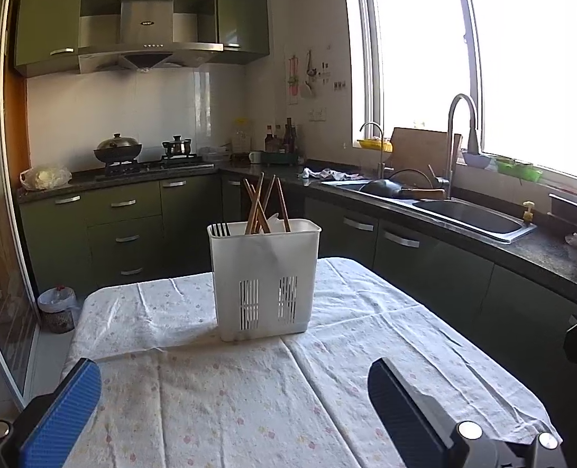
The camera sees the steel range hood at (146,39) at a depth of 1.73m.
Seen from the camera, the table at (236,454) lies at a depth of 0.26m.
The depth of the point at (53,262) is 1.56m.
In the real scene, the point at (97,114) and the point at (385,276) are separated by 2.16m, point to point.
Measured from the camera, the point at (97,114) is 1.95m away.
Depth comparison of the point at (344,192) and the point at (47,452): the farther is the point at (344,192).
